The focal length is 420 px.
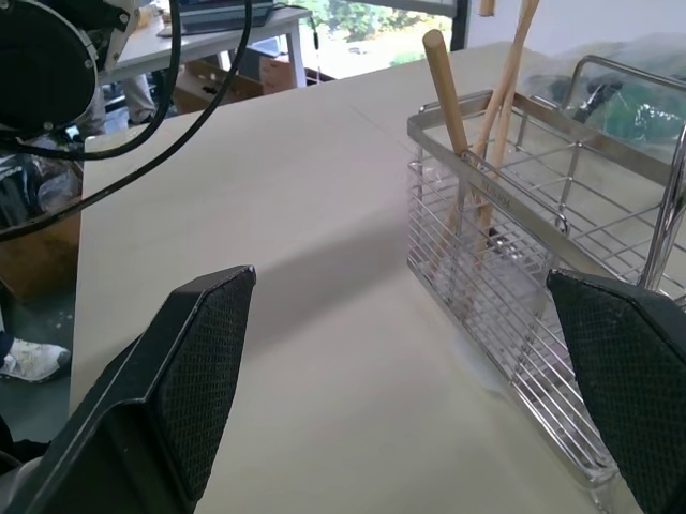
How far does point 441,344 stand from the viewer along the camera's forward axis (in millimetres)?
312

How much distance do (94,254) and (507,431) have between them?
40.0 cm

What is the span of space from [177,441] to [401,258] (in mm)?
333

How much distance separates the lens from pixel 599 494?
0.23 metres

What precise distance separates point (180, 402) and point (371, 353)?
25.7 cm

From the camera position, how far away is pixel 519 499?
9.07 inches

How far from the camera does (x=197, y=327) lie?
6.9 centimetres

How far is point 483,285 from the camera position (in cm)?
26.8

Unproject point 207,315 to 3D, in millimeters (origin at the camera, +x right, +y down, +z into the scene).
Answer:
(-23, 10, 73)

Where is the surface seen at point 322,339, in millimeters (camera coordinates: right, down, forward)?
(-12, 64, 323)

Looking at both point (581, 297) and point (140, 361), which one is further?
point (581, 297)

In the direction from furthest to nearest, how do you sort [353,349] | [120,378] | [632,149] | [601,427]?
[353,349]
[632,149]
[601,427]
[120,378]

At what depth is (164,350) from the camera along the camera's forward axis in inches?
2.48

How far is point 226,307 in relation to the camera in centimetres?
8.3

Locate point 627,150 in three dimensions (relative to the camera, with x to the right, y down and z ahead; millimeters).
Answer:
(157, -58, 228)

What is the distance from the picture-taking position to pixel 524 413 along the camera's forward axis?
26.3cm

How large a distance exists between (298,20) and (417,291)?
118.1 centimetres

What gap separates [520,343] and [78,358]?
323 mm

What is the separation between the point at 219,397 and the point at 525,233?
0.18m

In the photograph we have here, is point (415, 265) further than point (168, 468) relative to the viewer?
Yes

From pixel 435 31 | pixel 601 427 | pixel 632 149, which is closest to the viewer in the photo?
pixel 601 427

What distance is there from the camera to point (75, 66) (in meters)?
0.21

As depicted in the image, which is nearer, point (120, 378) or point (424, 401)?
point (120, 378)
